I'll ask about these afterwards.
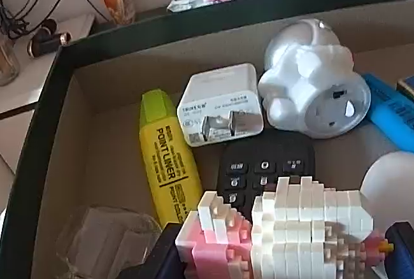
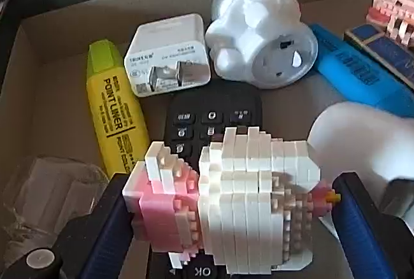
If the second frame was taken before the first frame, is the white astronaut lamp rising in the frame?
No
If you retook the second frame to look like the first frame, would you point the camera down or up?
Up
